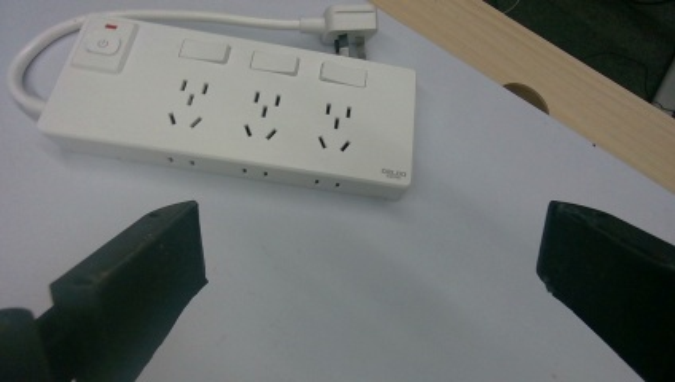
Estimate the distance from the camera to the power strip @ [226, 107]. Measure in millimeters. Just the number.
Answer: 207
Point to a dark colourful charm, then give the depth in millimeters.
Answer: dark colourful charm not visible
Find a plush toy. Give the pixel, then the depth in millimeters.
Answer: can't see any plush toy
